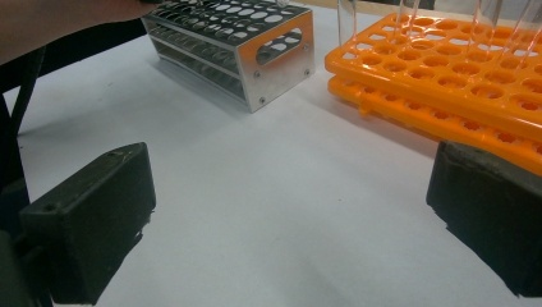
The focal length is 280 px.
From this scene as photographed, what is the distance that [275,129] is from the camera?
272 millimetres

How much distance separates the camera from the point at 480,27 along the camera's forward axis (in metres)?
0.220

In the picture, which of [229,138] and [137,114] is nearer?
[229,138]

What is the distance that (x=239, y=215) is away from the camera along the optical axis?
0.208 m

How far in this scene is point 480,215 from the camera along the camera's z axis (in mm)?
69

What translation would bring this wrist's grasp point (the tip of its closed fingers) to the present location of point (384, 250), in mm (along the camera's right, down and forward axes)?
(62, 54, 59)

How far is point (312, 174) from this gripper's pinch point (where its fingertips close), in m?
0.116

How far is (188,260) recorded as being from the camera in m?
0.189

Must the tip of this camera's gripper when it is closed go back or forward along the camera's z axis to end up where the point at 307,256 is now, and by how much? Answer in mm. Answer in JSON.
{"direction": "forward", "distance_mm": 65}

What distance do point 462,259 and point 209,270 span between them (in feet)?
0.505

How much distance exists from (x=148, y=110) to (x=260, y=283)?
25.5cm

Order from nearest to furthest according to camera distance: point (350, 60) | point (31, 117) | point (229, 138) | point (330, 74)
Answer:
point (350, 60)
point (229, 138)
point (330, 74)
point (31, 117)

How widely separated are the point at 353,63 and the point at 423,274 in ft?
0.563

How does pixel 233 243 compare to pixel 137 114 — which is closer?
pixel 233 243

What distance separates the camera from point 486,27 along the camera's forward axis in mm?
217

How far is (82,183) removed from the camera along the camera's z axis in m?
0.065

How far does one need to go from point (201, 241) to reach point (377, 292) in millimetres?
119

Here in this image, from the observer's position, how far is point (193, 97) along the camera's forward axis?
0.341 m

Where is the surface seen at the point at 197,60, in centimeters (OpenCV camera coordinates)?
(-9.4, -11.8, 35.5)

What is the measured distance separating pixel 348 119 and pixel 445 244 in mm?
136

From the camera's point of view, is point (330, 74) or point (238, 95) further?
point (330, 74)

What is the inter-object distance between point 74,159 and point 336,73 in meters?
0.283

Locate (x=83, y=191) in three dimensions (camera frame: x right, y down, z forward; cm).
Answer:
(-4.2, 0.9, 6.2)

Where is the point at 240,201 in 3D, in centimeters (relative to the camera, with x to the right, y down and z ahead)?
(-2.3, 3.8, 21.8)

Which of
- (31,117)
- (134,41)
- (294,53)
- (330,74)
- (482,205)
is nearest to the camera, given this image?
(482,205)

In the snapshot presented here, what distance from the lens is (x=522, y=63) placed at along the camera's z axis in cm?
20.0

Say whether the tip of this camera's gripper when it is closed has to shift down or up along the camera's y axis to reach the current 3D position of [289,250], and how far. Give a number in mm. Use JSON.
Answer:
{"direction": "down", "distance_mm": 57}
